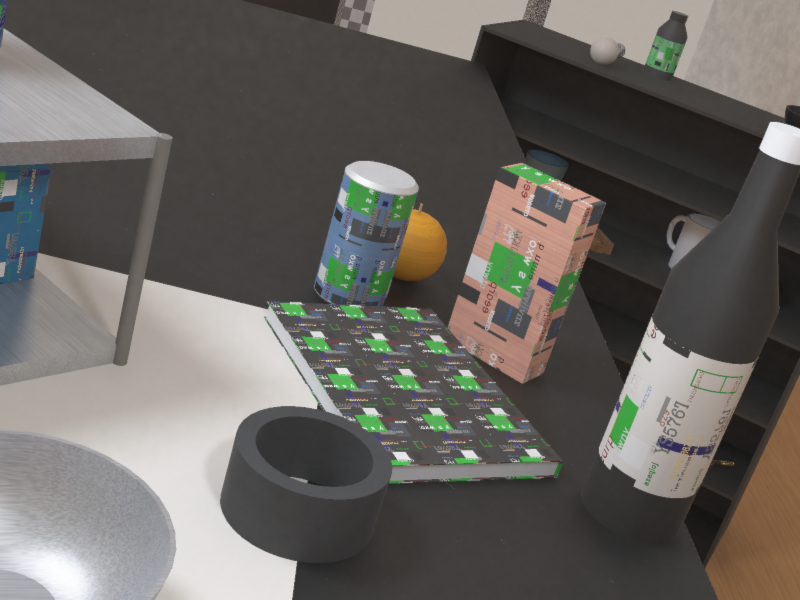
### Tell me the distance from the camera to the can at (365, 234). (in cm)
101.4 cm

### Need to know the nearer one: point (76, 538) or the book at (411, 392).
Point (76, 538)

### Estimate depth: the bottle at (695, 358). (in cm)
78.5 cm

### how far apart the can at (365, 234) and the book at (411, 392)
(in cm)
16.7 cm

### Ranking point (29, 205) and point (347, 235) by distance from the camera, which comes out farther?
Point (347, 235)

